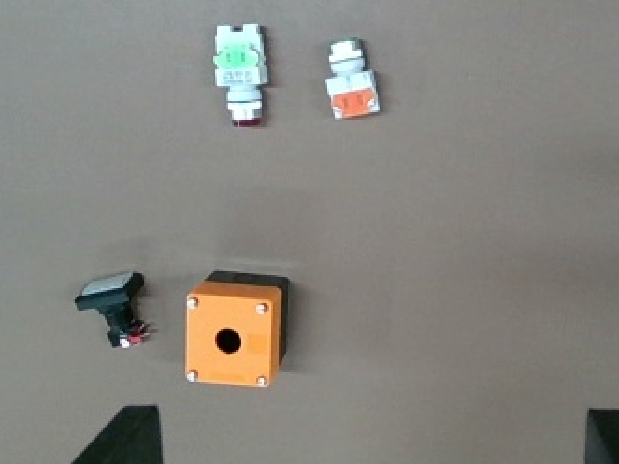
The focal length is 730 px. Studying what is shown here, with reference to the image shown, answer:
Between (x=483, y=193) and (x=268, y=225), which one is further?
(x=268, y=225)

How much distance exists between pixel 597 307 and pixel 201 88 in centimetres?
39.4

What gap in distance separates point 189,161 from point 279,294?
14.1cm

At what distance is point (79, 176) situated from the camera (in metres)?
0.675

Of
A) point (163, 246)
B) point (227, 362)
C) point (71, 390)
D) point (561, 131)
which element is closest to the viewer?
point (561, 131)

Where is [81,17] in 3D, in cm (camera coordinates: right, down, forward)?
(-19.2, -18.4, 63.9)

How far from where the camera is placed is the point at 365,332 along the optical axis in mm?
661

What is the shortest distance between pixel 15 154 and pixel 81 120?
69 millimetres

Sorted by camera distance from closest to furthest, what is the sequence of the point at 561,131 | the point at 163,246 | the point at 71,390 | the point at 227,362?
the point at 561,131, the point at 227,362, the point at 163,246, the point at 71,390

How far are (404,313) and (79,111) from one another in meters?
0.335

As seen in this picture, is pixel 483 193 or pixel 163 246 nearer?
pixel 483 193

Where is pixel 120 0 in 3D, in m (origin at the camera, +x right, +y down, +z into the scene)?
(-0.158, -0.196, 0.628)

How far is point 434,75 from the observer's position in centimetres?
59.2

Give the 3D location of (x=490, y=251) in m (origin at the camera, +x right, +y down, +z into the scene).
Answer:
(0.158, 0.017, 0.621)

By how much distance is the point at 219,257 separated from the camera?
0.670 metres

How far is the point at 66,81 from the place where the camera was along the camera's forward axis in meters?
0.656

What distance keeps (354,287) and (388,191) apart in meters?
0.092

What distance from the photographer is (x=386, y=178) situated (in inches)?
24.51

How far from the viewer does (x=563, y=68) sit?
1.870ft

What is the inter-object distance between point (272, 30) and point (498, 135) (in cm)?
21.0

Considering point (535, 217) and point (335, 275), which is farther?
point (335, 275)

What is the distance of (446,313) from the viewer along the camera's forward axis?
642 millimetres

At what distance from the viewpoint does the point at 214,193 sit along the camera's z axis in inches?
25.80
